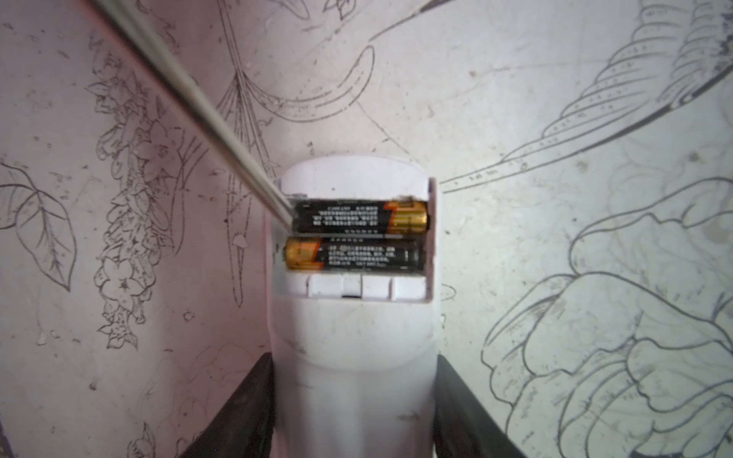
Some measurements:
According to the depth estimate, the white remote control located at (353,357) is 8.1cm from the camera.
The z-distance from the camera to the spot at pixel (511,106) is 8.9cm.
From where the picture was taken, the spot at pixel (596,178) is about 8.8cm away.
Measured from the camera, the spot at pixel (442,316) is 9.6cm away.
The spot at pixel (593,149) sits 8.8cm from the camera.
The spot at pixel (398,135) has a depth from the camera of 9.3cm.
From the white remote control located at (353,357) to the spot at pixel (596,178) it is 9.9cm.
